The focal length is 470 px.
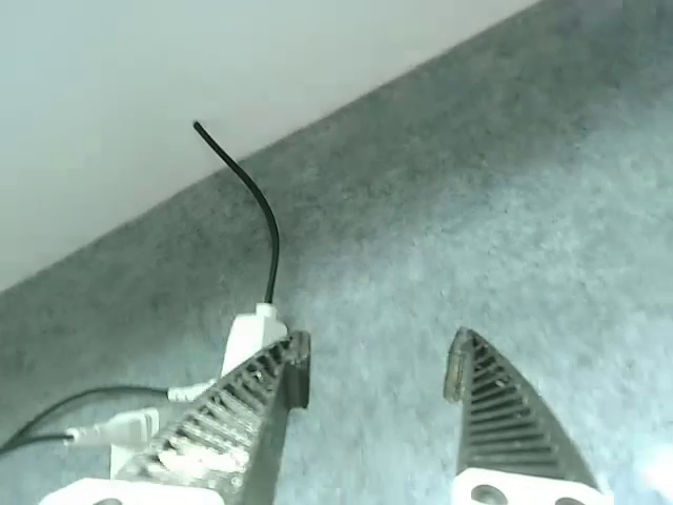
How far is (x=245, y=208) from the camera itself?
299 millimetres

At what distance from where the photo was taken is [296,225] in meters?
0.28

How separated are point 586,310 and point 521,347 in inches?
1.29

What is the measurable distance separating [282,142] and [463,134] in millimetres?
115

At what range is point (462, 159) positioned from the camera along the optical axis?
260mm

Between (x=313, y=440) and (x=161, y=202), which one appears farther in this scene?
(x=161, y=202)

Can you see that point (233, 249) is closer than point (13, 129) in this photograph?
No

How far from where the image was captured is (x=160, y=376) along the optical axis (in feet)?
0.91

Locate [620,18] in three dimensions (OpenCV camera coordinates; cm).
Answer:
(14.8, -12.8, 25.8)

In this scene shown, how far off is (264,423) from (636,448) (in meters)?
0.17

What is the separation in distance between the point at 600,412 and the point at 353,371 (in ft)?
0.36

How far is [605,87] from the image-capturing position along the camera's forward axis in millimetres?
247

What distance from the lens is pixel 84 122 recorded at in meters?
0.25

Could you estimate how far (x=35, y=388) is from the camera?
1.006 ft

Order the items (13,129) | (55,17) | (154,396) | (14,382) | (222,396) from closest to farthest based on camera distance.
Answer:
(222,396) < (55,17) < (13,129) < (154,396) < (14,382)

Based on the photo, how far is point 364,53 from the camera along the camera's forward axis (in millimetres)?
276

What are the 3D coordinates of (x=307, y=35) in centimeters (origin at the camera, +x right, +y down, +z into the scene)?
(-2.2, -11.6, 25.3)

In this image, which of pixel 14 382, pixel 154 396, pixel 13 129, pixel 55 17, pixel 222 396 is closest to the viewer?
pixel 222 396

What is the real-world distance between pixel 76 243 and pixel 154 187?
2.86 inches

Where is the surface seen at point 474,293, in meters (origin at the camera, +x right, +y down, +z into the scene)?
(0.062, 0.019, 0.232)

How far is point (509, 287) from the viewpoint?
227 millimetres

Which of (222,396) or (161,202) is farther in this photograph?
(161,202)

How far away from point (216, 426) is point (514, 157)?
21.6 centimetres
